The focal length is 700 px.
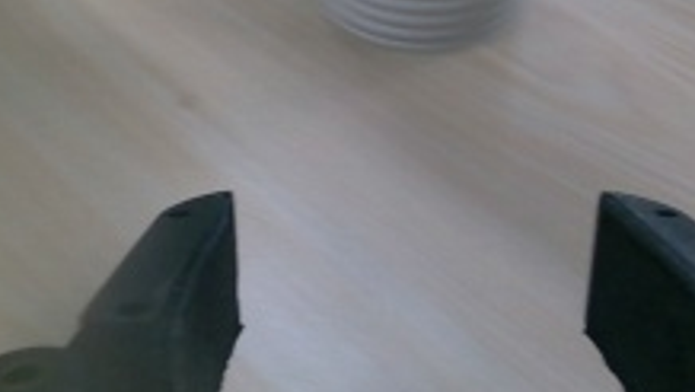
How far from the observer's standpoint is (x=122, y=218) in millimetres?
182

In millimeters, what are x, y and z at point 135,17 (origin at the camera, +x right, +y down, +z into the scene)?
(-70, -59, 232)

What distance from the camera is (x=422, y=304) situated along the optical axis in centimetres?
16.6

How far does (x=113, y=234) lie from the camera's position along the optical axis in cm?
17.9

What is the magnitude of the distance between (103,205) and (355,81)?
0.081 m

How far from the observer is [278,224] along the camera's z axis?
7.09 inches

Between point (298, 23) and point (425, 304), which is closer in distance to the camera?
point (425, 304)

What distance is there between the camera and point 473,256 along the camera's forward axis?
0.568ft

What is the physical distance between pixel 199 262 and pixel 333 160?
0.374ft

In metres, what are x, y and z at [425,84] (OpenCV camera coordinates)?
(0.024, -0.034, 0.210)

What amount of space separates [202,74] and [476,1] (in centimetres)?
8.6

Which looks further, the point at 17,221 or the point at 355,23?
the point at 355,23

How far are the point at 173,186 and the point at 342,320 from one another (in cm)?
6.1

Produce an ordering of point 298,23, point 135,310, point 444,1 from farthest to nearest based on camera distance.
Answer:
1. point 298,23
2. point 444,1
3. point 135,310

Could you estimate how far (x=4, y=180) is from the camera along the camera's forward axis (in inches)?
7.51

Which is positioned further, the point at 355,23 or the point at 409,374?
the point at 355,23

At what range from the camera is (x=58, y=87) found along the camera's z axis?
0.696 ft

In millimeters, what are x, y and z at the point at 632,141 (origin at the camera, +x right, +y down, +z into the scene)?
(81, -15, 195)

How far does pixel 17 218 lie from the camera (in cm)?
18.3

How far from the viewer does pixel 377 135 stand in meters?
0.198

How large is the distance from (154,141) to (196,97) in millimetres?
20

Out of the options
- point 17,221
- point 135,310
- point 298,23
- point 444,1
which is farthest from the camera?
point 298,23

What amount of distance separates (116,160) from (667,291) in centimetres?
15.4
